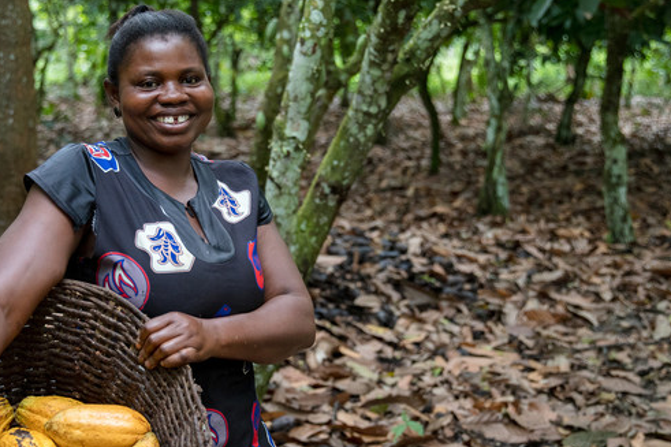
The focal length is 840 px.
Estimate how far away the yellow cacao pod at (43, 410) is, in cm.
153.0
